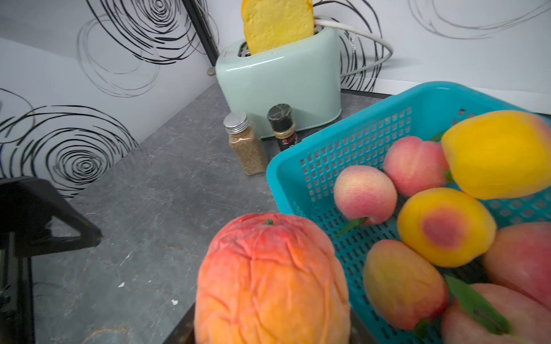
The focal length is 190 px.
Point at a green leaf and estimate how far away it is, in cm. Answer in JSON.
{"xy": [475, 305], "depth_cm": 15.5}
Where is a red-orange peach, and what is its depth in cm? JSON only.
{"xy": [364, 190], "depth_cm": 22.4}
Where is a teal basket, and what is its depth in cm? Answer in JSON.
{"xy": [419, 112], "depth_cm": 26.7}
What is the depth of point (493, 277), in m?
0.18
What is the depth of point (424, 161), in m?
0.23
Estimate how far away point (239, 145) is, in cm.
32.9
